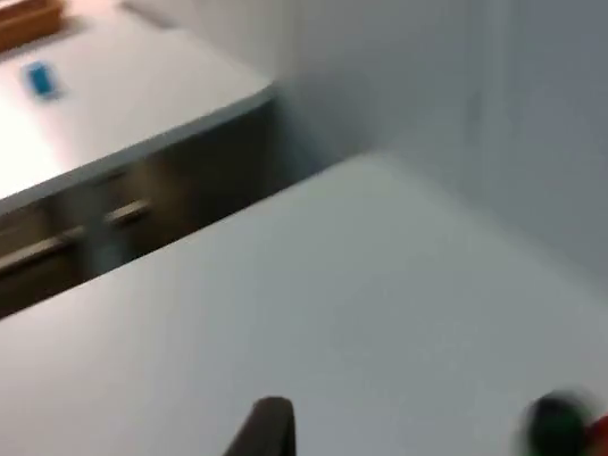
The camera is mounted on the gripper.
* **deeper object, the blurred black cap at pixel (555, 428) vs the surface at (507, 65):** The surface at (507, 65).
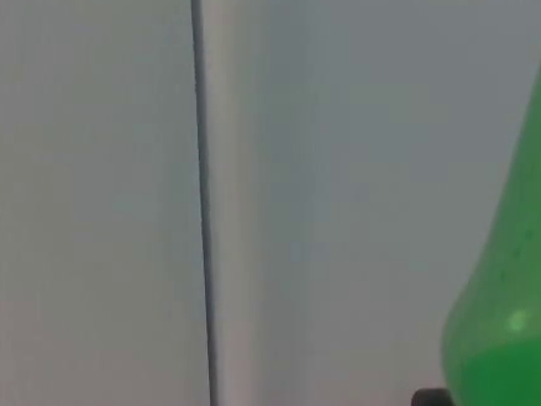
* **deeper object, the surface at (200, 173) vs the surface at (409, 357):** The surface at (409, 357).
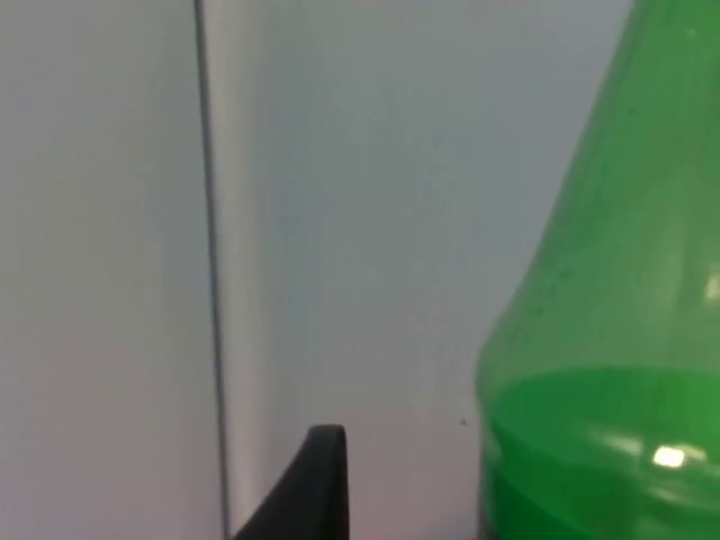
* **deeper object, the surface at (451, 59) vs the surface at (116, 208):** The surface at (451, 59).
